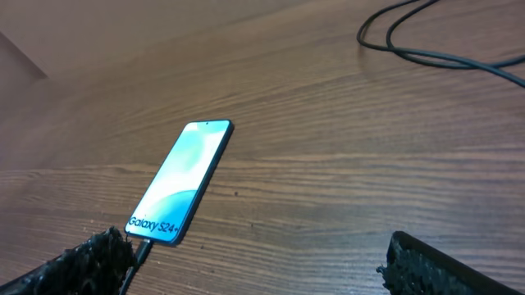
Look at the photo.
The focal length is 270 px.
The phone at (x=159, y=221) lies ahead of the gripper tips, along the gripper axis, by fourteen centimetres.
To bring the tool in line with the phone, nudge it left.
